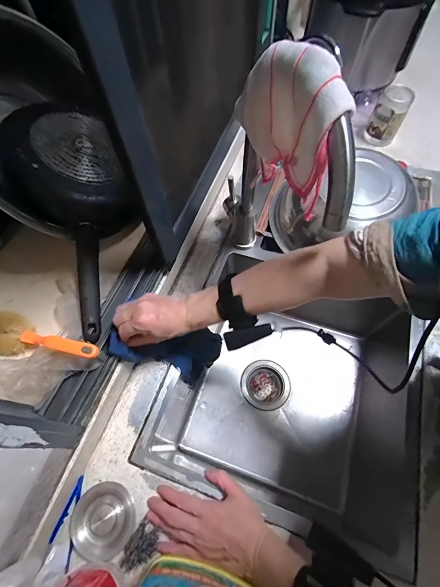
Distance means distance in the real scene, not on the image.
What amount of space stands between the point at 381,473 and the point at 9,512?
0.62 meters

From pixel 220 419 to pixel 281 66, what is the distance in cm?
60.9

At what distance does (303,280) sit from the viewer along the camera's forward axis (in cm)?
35.2

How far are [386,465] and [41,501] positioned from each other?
1.899 feet

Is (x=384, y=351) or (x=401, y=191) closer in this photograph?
(x=401, y=191)

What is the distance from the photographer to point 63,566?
0.38 meters

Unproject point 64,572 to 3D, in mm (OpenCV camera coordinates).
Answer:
(-199, 357, 378)

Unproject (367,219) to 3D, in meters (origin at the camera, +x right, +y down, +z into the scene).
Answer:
(0.255, -0.128, 0.512)

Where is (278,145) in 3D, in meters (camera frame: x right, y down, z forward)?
(0.068, -0.172, 0.343)

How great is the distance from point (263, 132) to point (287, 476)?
0.60 metres

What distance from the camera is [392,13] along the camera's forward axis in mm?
726

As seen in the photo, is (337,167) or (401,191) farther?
(401,191)

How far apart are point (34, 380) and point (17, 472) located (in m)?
0.16

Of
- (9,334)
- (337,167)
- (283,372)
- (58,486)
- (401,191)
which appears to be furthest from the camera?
(283,372)

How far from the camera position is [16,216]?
0.42 meters

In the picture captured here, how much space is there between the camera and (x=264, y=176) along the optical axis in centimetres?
48.4

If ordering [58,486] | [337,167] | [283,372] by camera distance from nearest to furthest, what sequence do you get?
[337,167]
[58,486]
[283,372]

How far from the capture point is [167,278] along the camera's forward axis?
535mm

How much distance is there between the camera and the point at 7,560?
0.32 meters

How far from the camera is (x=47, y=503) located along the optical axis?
37.1 centimetres

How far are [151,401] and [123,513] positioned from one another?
0.486 feet

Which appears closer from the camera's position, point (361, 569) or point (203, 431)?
point (361, 569)

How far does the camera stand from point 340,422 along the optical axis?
62.2cm
